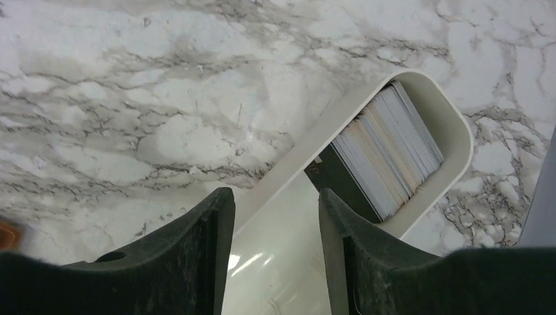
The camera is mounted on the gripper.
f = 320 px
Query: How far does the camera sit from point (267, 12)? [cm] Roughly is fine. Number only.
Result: 29
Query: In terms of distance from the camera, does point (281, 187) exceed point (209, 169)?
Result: no
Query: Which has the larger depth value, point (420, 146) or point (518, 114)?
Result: point (518, 114)
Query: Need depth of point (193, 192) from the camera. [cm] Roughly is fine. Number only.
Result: 29
